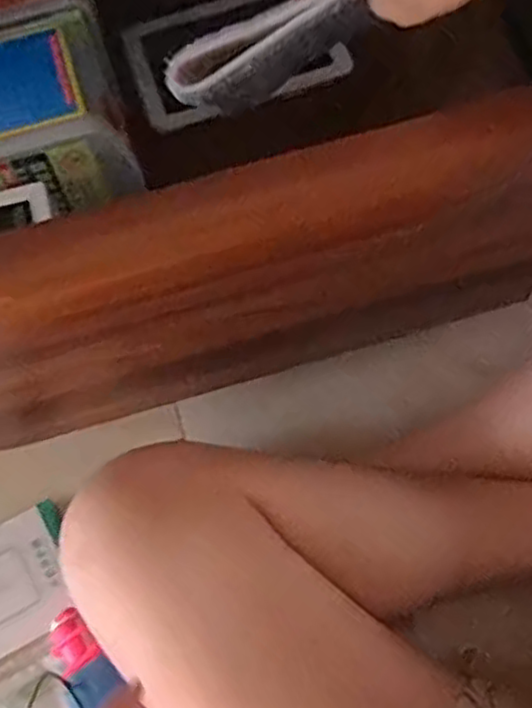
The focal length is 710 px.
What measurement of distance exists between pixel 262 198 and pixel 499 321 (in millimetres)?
308

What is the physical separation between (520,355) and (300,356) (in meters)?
0.188

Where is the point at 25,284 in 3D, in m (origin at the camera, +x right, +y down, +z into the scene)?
(-0.120, -0.034, 0.358)

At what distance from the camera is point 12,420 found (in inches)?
20.51

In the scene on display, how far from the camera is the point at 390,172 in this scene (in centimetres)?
38.0

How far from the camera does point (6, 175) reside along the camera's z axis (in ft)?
1.578

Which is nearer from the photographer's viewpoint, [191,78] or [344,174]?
[344,174]

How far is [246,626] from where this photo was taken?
1.318 feet

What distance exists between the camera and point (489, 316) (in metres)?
0.599

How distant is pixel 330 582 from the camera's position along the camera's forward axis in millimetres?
427

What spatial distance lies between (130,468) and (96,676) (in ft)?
0.587

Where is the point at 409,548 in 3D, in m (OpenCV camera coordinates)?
(0.101, 0.137, 0.486)

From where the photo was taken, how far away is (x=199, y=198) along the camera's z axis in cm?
36.1

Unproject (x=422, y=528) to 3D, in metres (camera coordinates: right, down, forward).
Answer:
(0.111, 0.124, 0.492)

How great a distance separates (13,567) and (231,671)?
0.867 feet

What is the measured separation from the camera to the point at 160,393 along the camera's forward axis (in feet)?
1.868

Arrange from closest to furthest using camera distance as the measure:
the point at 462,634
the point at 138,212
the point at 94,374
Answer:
the point at 138,212
the point at 94,374
the point at 462,634

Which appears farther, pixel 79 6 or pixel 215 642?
pixel 79 6

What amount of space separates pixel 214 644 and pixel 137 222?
240mm

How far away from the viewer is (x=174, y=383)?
56.2 cm

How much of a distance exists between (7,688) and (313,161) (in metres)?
0.469

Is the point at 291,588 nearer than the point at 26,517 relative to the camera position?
Yes

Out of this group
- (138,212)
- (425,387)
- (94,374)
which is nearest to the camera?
(138,212)
